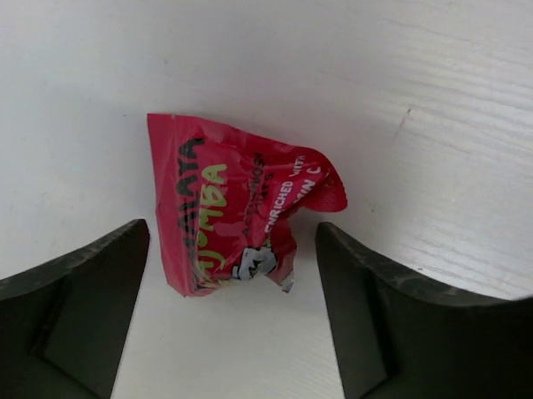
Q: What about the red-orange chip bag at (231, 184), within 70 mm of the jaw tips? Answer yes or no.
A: yes
